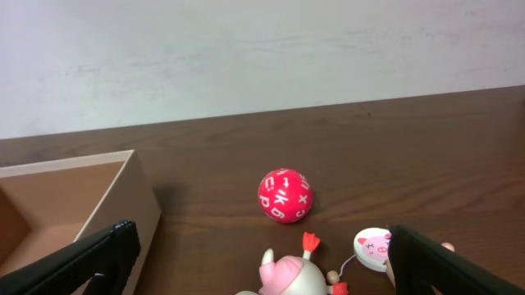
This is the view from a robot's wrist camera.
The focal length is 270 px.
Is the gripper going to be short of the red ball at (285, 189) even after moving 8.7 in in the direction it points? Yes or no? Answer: no
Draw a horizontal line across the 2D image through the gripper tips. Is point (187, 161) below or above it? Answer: above
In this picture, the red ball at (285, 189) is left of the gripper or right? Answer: right
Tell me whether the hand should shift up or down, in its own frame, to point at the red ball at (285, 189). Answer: down
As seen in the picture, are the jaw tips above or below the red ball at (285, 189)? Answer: below
